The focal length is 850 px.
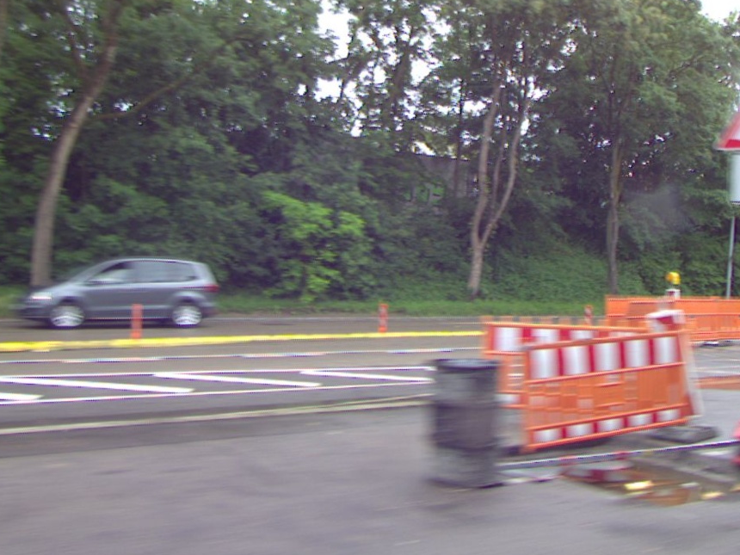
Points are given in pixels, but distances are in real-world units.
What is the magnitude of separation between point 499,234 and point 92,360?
25301mm

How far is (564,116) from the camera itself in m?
41.2

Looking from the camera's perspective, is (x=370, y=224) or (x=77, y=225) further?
(x=370, y=224)

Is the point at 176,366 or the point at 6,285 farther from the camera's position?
the point at 6,285

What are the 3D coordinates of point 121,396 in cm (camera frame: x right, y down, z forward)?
(-277, 127, 930)

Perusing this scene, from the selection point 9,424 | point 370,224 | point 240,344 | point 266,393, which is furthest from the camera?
point 370,224

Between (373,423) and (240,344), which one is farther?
(240,344)

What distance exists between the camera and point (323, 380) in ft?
36.6

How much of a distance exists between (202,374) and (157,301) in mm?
9884

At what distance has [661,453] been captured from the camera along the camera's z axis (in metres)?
8.29

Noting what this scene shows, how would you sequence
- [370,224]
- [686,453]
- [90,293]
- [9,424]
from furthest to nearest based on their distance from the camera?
[370,224] > [90,293] > [686,453] > [9,424]

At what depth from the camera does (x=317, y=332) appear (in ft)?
58.8

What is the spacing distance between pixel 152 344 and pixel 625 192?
32.3 metres

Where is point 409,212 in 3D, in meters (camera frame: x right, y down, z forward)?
(1.52, -2.46, 33.90)

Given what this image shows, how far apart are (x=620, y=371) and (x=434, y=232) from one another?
85.5 feet

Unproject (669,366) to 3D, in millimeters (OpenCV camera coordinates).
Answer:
(3073, 887, 8917)

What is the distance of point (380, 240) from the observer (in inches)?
1161

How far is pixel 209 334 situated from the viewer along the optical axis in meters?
16.9

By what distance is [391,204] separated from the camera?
33304mm

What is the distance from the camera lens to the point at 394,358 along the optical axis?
1331 centimetres

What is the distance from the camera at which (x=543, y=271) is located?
34.9 metres

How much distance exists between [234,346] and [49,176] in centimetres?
1014

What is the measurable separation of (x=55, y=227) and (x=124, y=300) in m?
7.41
